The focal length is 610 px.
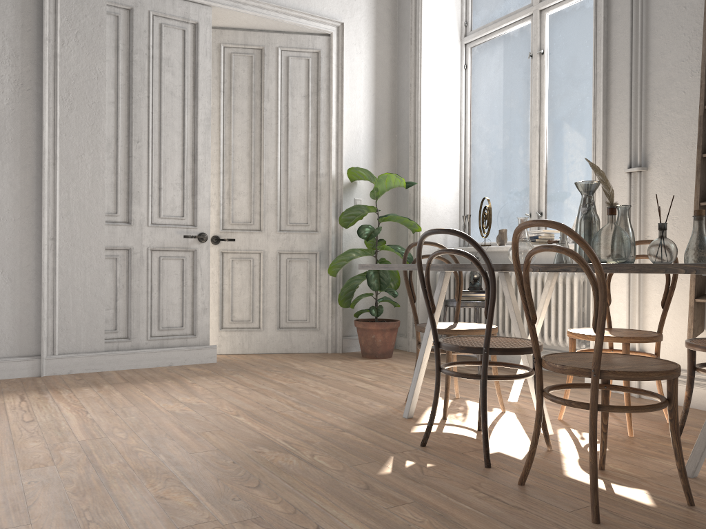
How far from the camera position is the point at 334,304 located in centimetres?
542

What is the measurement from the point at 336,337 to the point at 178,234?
164 centimetres

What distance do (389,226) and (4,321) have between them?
10.6ft

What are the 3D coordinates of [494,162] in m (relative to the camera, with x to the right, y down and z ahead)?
(1.25, -0.95, 5.38)

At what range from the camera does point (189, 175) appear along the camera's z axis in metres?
4.77

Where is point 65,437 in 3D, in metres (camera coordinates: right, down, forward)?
(-1.27, 0.74, 2.69)

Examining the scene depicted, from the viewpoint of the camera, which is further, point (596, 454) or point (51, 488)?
point (51, 488)

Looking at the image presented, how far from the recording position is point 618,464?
2383 millimetres

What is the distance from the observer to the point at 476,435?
278 cm

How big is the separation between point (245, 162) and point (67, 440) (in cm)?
315

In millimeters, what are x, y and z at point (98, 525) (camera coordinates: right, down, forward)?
(-746, 748, 1789)

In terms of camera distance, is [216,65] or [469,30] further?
[469,30]

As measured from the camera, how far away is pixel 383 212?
18.7 ft

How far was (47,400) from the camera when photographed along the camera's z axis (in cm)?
343

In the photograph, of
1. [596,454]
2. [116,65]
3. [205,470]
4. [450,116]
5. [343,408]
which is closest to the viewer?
[596,454]

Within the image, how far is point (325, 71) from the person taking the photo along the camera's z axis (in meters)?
5.39

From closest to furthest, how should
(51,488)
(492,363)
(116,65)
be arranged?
(51,488), (492,363), (116,65)

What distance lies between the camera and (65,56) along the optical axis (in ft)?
14.0

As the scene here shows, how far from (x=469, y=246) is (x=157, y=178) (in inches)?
104

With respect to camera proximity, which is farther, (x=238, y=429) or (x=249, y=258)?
(x=249, y=258)

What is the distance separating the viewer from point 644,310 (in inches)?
143

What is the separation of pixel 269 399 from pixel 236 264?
2044mm

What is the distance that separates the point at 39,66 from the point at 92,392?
7.45ft
